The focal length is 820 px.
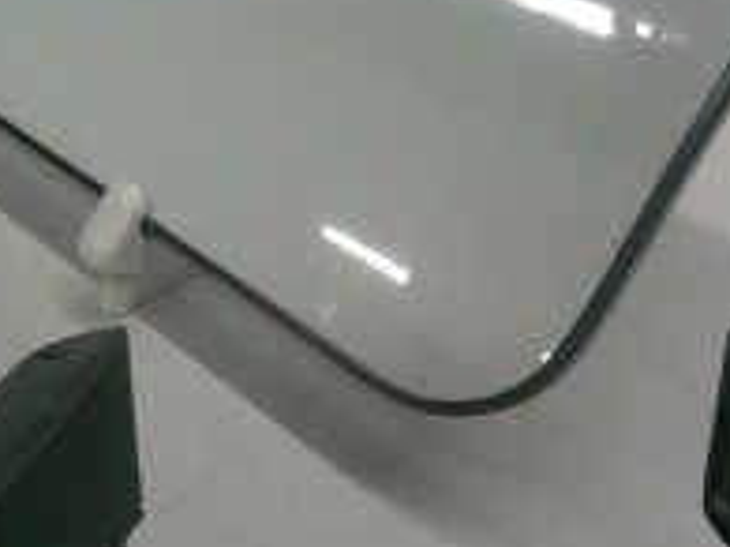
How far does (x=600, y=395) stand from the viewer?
213 millimetres

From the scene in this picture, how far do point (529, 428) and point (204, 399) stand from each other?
8.2cm

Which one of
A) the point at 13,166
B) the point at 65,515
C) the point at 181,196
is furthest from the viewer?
the point at 13,166

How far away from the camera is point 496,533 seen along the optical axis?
0.179 meters

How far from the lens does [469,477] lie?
7.48 inches

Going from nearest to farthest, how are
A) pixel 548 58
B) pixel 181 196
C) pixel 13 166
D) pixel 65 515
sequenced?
1. pixel 65 515
2. pixel 548 58
3. pixel 181 196
4. pixel 13 166

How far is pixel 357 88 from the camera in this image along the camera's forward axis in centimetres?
18.6

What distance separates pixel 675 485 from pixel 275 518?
97mm

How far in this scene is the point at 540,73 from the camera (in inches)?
6.66

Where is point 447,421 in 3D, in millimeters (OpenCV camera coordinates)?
(20, 37, 201)

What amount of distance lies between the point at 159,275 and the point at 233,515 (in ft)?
0.238

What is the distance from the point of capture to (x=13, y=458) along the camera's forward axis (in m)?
0.069

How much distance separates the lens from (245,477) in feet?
0.608

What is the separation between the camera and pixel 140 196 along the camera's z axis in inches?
8.02

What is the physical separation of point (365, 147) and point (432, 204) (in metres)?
0.021

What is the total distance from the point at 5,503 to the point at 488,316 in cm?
11.5

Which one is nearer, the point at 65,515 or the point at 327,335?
the point at 65,515

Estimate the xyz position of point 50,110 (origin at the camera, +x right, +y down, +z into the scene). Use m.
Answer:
(-0.086, -0.044, 0.225)

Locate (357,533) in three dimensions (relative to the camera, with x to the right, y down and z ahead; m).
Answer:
(-0.002, 0.058, 0.177)

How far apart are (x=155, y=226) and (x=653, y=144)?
0.116m

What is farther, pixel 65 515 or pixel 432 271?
pixel 432 271

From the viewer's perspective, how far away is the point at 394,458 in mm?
192

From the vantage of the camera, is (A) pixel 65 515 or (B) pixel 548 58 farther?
(B) pixel 548 58
